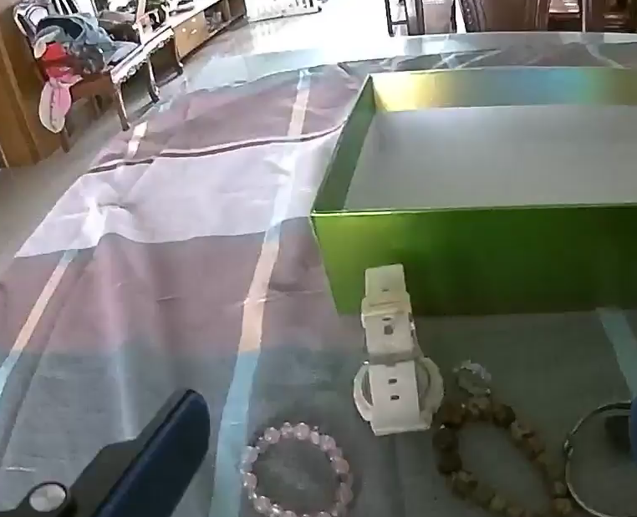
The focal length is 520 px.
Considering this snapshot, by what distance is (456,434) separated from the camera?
226mm

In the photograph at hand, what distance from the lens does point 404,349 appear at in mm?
203

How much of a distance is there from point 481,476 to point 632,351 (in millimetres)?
110

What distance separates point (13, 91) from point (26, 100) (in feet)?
0.362

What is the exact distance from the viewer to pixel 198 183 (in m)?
0.472

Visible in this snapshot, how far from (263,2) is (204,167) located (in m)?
4.783

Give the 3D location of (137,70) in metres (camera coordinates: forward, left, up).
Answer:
(3.231, 1.290, 1.257)

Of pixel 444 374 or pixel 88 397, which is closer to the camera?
pixel 444 374

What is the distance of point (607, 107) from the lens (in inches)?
14.50

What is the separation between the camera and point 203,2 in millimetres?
4050

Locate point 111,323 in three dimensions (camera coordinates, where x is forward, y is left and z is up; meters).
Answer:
(0.330, 0.143, -0.044)

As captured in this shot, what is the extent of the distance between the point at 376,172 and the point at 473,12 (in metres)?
0.744

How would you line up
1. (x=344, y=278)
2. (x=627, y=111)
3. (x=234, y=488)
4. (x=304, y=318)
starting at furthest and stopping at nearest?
(x=627, y=111) → (x=304, y=318) → (x=344, y=278) → (x=234, y=488)

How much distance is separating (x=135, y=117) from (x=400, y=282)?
10.374 feet

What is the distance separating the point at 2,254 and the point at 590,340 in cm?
251.3

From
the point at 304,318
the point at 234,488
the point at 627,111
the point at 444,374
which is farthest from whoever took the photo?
the point at 627,111

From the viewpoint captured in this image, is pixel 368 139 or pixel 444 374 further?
pixel 368 139

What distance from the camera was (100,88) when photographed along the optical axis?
2.716m

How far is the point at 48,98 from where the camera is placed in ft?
8.757

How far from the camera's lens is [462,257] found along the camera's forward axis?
0.839ft

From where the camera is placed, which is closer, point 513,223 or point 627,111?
point 513,223

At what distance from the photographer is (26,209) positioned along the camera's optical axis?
7.975 ft

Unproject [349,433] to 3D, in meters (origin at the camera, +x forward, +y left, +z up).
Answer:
(0.241, -0.013, -0.085)
